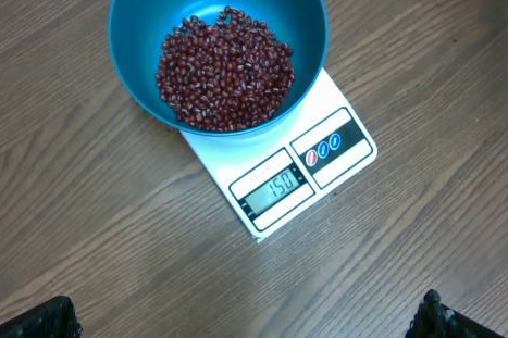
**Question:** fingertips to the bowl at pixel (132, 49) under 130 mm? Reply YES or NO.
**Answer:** NO

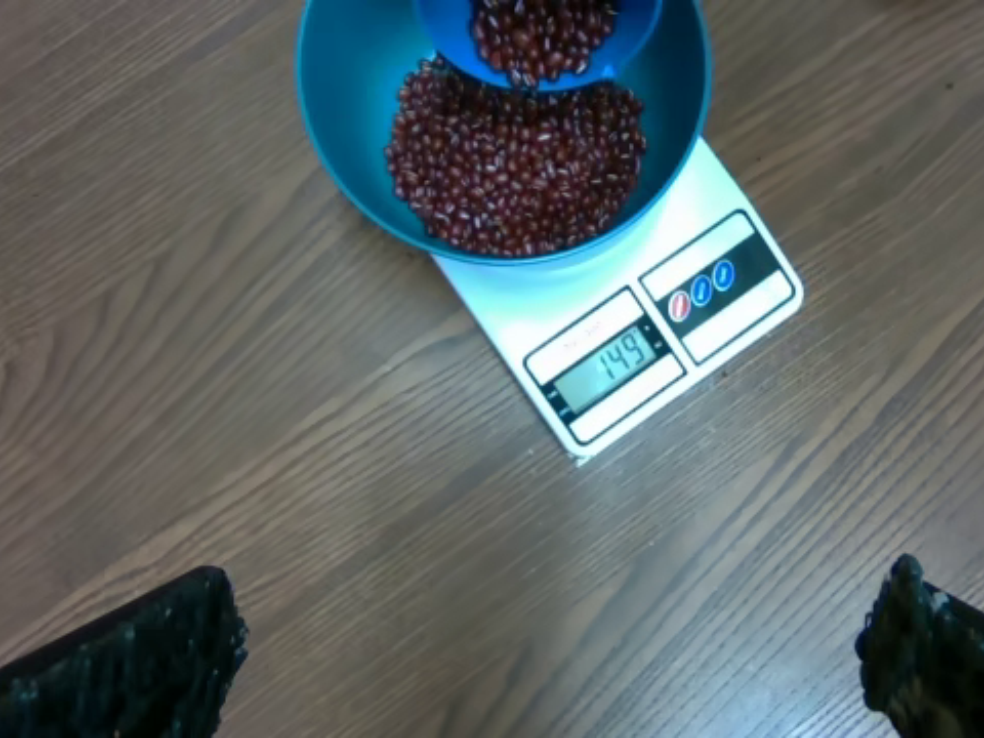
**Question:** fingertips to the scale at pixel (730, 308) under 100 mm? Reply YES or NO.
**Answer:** NO

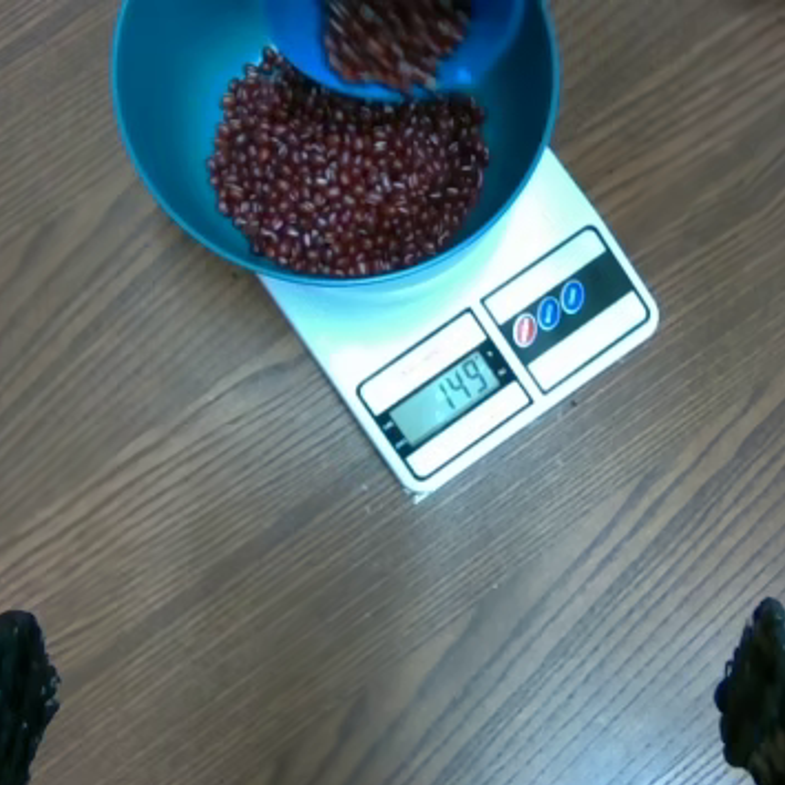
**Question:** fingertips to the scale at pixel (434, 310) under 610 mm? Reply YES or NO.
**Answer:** YES

